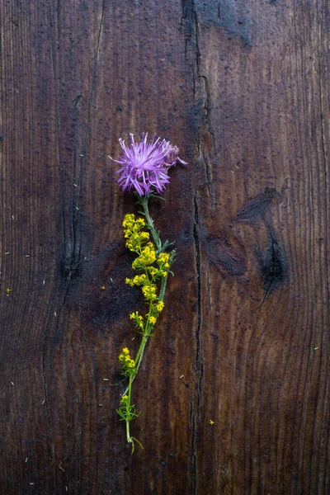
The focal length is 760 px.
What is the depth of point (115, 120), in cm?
43.9
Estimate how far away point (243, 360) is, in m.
0.439
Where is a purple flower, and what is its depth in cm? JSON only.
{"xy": [146, 164], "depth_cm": 42.5}
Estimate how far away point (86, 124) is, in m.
0.438
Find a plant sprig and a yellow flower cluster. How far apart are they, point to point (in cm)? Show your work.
Plant sprig: pixel (152, 294), depth: about 42.6 cm
Yellow flower cluster: pixel (134, 232), depth: about 42.5 cm
Offset across the image: about 3.6 cm
Depth offset = 42.6 - 42.5 = 0.1 cm
Total distance = sqrt(offset across the image^2 + depth offset^2) = sqrt(3.6^2 + 0.1^2) = 3.6 cm
